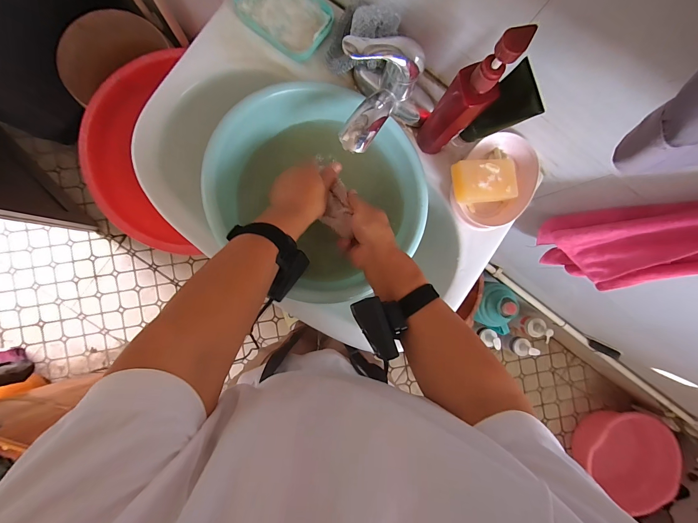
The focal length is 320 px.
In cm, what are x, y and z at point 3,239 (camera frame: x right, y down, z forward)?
(-127.8, -8.3, 116.9)

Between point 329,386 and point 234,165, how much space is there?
32.3 centimetres

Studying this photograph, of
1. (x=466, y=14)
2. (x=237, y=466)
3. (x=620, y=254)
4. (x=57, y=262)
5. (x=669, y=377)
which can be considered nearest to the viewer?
(x=237, y=466)

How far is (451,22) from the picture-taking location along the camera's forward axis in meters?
0.399

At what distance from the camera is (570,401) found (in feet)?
4.618

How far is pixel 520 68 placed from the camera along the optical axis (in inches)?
13.58

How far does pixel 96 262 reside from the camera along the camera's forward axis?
1200 mm

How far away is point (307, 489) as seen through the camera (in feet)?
0.598

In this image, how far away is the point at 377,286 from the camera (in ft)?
1.257

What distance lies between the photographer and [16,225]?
117.7 centimetres

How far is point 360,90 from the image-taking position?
0.487 metres

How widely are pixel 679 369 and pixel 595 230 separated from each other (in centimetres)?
79.7

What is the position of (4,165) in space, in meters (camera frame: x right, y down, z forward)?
(-1.084, -0.303, 0.993)

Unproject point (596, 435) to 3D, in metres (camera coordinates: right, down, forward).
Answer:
(1.101, 0.774, 1.405)

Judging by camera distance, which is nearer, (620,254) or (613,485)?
(620,254)

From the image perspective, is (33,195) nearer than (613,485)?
Yes

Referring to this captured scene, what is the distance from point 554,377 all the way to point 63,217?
204.8 centimetres

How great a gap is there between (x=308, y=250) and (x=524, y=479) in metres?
0.384

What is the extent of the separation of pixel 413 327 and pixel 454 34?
37.7 centimetres

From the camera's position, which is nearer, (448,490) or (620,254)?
(448,490)

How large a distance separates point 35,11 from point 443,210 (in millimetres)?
1161

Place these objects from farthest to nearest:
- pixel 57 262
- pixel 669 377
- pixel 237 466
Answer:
pixel 57 262 > pixel 669 377 > pixel 237 466

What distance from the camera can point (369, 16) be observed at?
1.282 ft
